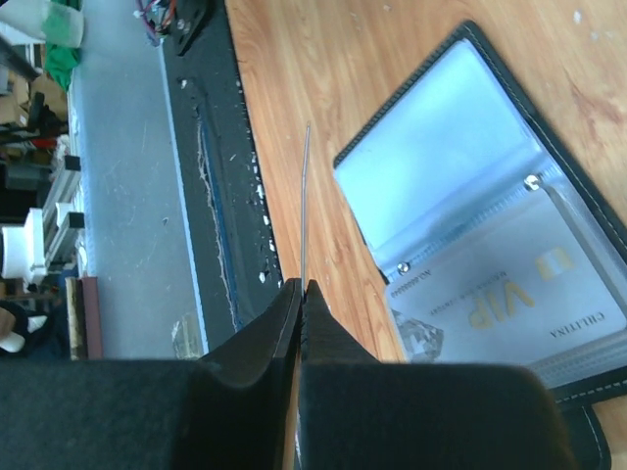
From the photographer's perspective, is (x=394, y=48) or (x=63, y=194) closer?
(x=394, y=48)

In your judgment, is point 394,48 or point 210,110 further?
point 210,110

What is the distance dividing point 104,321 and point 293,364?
2.062 feet

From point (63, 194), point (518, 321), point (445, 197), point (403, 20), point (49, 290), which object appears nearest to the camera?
point (518, 321)

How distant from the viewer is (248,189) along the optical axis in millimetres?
329

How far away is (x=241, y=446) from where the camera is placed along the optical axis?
0.177ft

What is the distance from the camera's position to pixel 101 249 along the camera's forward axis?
638 millimetres

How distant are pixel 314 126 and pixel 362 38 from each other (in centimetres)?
5.9

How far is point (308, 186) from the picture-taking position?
272 millimetres

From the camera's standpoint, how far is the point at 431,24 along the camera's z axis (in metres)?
0.202

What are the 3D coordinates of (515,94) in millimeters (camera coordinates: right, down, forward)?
(81, -56, 165)

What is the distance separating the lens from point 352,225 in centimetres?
24.2

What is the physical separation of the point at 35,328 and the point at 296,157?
94.7cm

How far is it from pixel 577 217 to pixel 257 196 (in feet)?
0.731

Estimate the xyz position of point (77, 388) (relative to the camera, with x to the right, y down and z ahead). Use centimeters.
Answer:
(-1.8, 1.2, 3.3)

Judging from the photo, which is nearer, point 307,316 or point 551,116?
point 307,316

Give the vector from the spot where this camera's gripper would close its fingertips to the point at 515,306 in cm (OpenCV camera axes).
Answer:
(7.8, 0.8, 0.4)

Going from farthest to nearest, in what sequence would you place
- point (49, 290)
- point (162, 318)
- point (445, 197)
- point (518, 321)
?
point (49, 290)
point (162, 318)
point (445, 197)
point (518, 321)

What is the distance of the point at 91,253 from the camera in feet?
2.222

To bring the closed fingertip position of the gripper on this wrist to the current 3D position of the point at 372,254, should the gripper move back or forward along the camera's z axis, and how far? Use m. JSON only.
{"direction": "forward", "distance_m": 0.070}

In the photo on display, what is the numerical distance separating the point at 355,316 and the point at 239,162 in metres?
0.167

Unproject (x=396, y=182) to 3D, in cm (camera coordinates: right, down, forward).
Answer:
(4.1, -2.6, 20.6)

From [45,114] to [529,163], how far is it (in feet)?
12.265

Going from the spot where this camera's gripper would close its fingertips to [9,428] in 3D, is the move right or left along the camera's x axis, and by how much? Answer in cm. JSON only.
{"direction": "left", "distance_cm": 1.8}

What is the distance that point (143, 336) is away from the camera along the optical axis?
1.621 feet

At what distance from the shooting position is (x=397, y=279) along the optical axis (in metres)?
0.198

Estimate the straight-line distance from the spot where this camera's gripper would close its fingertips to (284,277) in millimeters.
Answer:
142
